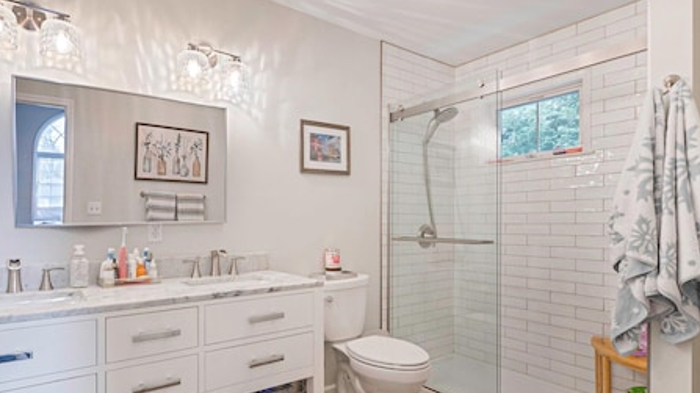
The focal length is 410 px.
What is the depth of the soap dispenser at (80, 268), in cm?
175.2
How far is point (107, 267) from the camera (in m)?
1.798
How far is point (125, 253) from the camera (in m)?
1.872
